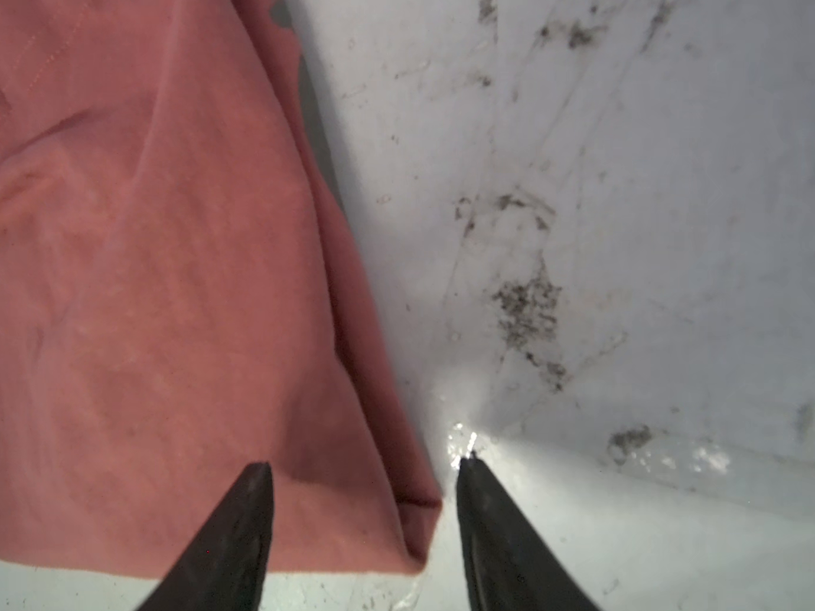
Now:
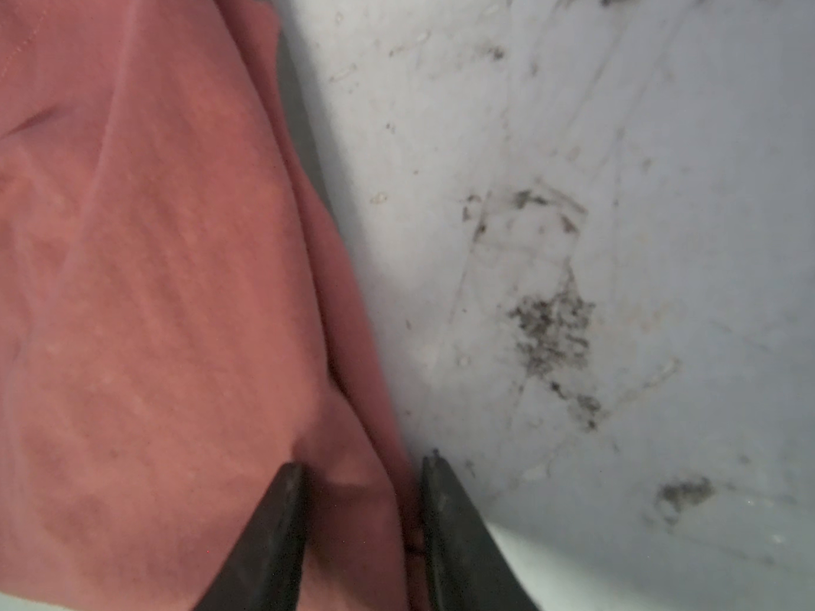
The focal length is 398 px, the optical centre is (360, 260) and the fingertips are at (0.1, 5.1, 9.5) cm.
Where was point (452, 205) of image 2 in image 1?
[446, 206]
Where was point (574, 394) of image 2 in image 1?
[544, 362]
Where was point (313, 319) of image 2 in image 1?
[323, 299]
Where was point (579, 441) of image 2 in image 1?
[548, 400]
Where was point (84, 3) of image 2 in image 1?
[119, 20]
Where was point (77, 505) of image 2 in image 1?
[96, 480]
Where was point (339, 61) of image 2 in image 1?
[351, 80]
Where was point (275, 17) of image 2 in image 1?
[297, 42]
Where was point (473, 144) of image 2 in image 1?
[464, 155]
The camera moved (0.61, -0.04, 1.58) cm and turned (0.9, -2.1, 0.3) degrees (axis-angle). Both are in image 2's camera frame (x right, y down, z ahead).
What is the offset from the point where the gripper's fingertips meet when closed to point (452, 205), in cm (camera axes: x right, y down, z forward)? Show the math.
Match in image 1: (446, 206)
Lens distortion: small
With the camera's turn undone = (446, 206) rotated by (-0.9, 2.1, -0.3) degrees = (461, 211)
Parallax in x = 461 − 452 = 9 px, too small to triangulate
Depth by eye ≈ 8.5 cm
Right of the camera = (x − centre x) × depth ÷ focal length = (452 − 360) × 8.5 ÷ 398 = 2.0 cm
Down from the camera = (y − centre y) × depth ÷ focal length = (205 − 260) × 8.5 ÷ 398 = -1.2 cm
Offset = (right, down, depth) − fingertips = (2.0, -1.2, 8.5) − (0.1, 5.1, 9.5) = (1.9, -6.3, -1.0) cm
Would the fingertips close on that exact spot? no
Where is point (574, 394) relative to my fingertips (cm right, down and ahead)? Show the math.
Match in image 1: (544, 362)
Lens distortion: small
With the camera's turn undone = (544, 362) rotated by (-0.9, 2.1, -0.3) degrees = (563, 370)
Parallax in y = 370 − 394 = -24 px
Pixels from centre = 370 − 260 = 110 px
Depth = (focal length × move down − pixels from centre × move ahead) ÷ parallax = (398 × (-0.04) − 110 × 1.58) ÷ (-24) = (-15.92 − 173.8) ÷ (-24) = -189.72 ÷ (-24) = 7.9 cm
Right of the camera ≈ 4.3 cm
Down from the camera ≈ 2.5 cm
Offset = (right, down, depth) − fingertips = (4.3, 2.5, 7.9) − (0.1, 5.1, 9.5) = (4.2, -2.6, -1.6) cm
Would the fingertips close on that exact spot? no
